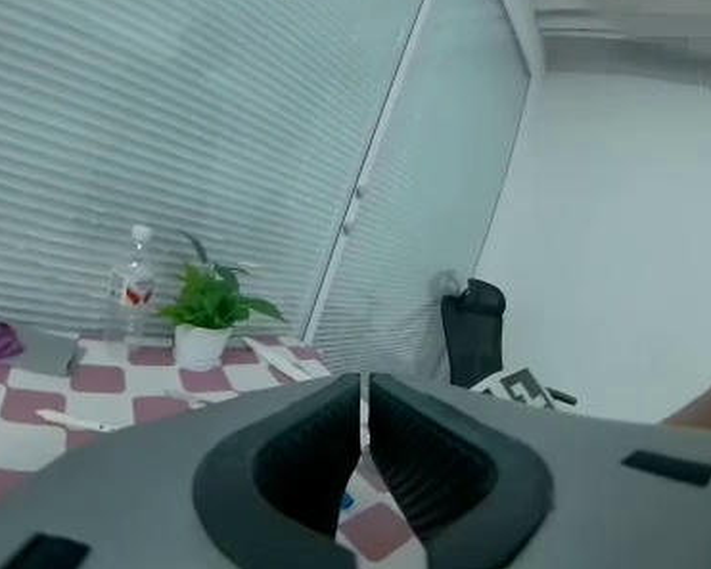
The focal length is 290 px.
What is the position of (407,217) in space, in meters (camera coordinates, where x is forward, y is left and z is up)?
(0.995, -0.185, 0.237)

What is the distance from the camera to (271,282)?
713mm

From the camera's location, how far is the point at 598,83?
1.25m

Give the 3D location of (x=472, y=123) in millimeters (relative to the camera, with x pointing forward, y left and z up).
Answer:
(1094, -526, 704)

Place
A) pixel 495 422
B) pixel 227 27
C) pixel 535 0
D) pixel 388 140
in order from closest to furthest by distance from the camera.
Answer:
pixel 495 422
pixel 227 27
pixel 388 140
pixel 535 0

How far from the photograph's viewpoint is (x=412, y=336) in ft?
4.50

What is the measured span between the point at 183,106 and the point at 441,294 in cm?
131.9

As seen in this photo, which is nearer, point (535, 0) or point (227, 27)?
point (227, 27)

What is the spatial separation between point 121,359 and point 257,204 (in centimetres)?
40.8

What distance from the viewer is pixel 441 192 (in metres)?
1.10

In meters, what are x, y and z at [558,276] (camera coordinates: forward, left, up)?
(1.417, -1.129, 0.009)

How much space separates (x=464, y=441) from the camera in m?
0.07

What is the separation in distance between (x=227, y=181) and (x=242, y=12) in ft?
1.14

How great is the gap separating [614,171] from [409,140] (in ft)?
4.58

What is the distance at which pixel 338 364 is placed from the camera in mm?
1029

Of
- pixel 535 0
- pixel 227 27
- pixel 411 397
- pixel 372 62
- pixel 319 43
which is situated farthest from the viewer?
pixel 535 0

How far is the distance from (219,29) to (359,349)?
3.428 ft

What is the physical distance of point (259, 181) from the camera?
58.4cm

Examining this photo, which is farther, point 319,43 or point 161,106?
point 319,43

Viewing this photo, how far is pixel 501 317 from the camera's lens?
1582 mm

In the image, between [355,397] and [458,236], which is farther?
[458,236]

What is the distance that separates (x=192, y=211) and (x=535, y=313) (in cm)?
167.3

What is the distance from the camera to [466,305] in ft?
4.68
